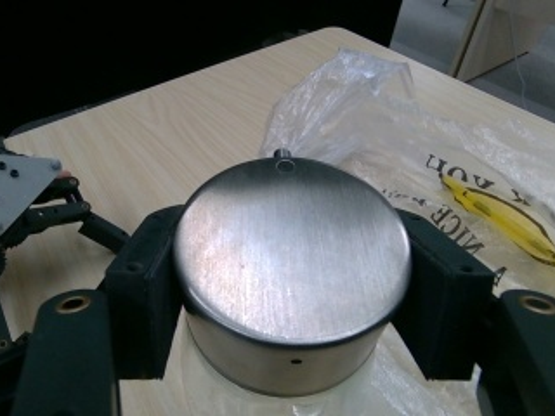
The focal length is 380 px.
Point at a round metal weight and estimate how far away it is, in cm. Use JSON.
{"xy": [292, 252], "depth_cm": 7.4}
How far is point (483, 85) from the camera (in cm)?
168.9
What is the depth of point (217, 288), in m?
0.069
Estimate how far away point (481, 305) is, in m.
0.069
